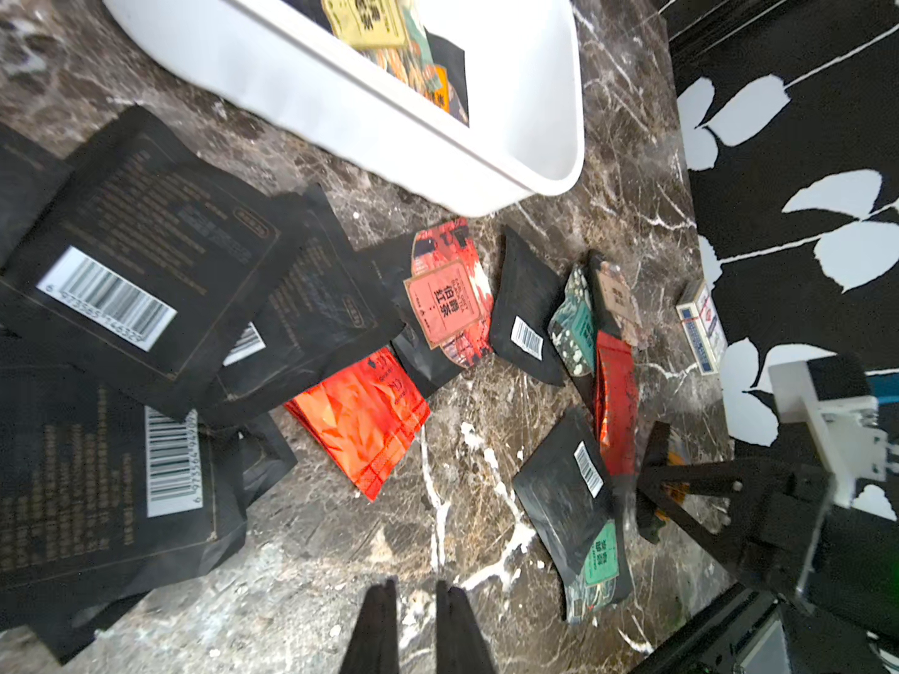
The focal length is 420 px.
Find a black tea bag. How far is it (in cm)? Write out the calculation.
Pixel: (139, 278)
Edges: (79, 366), (210, 165)
Size in pixels = √((210 − 79)² + (366 − 165)²) = 240 px
True size ≈ 8.5 cm
Depth = focal length × true size ÷ size in pixels = 420 × 8.5 ÷ 240 = 14.9 cm
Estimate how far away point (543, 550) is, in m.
0.274
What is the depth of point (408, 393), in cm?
20.9
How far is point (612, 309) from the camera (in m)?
0.348
